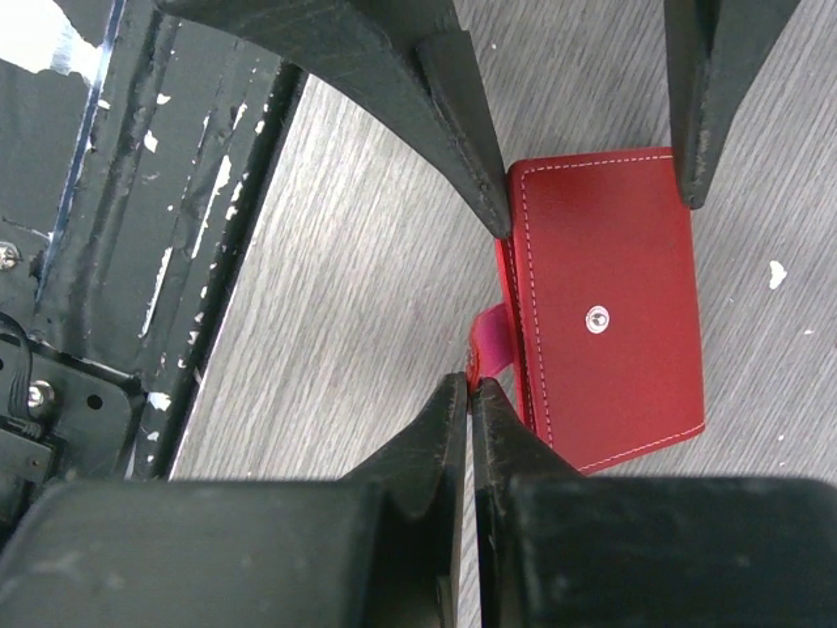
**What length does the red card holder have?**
10.3 cm.

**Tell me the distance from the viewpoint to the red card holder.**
18.2 cm.

